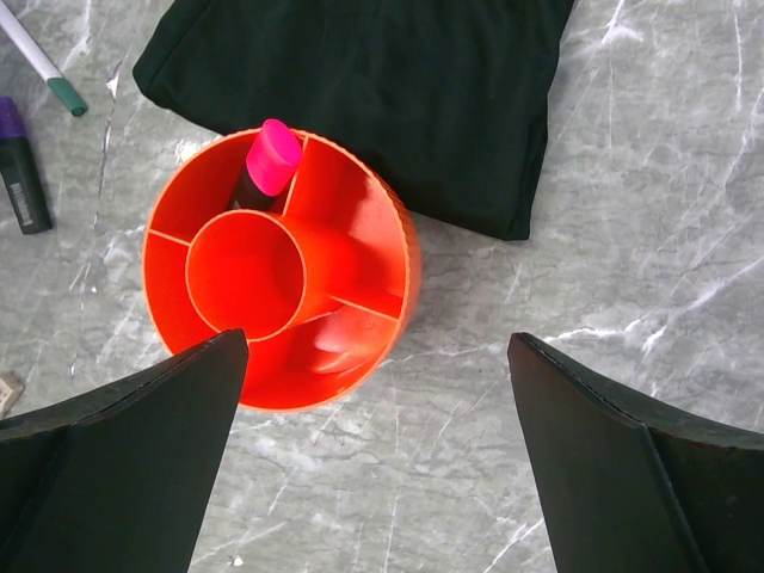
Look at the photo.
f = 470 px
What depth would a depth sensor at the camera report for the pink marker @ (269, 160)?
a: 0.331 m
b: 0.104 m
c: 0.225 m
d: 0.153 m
c
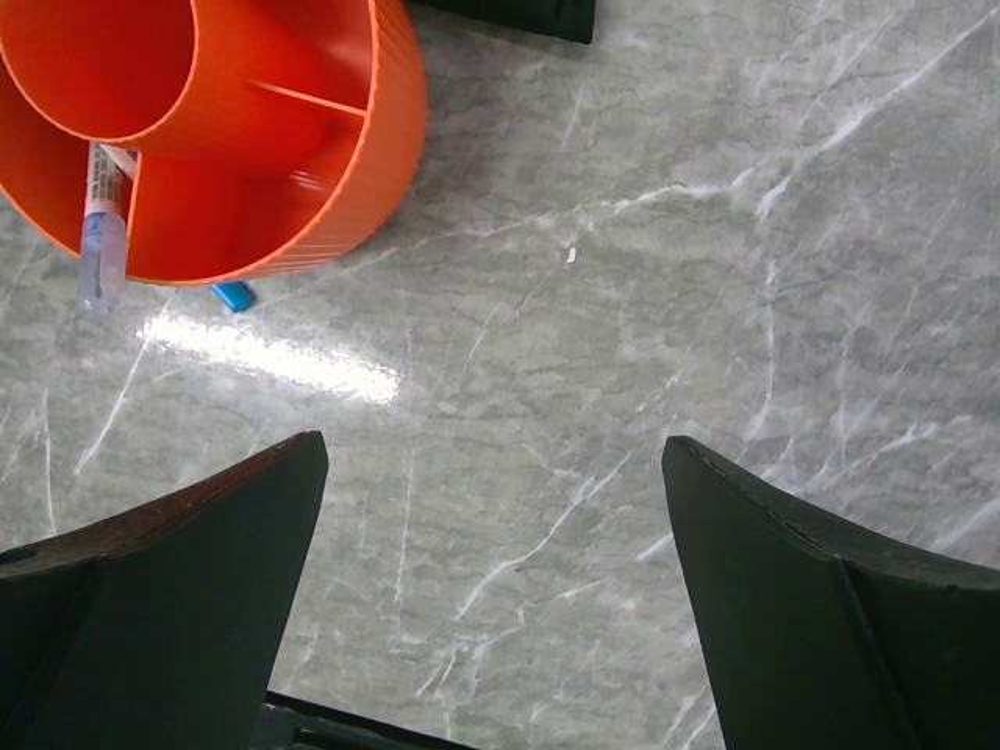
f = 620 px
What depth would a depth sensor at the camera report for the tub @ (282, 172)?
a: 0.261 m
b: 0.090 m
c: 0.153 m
a
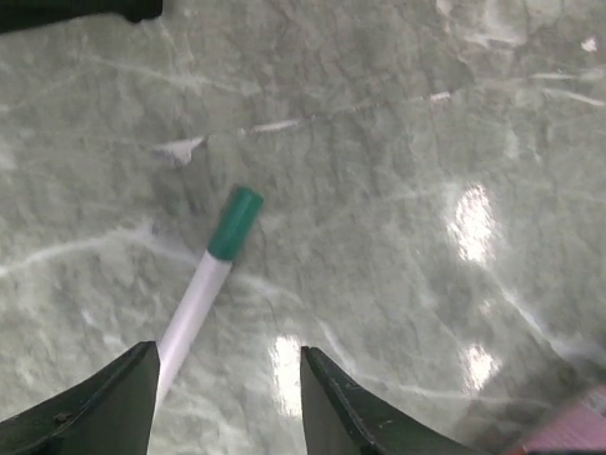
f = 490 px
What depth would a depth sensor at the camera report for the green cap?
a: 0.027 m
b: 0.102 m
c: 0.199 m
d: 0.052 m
c
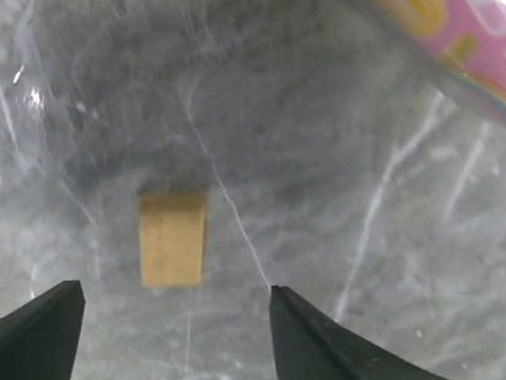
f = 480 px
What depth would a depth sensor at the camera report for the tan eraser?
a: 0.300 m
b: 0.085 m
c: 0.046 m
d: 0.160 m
d
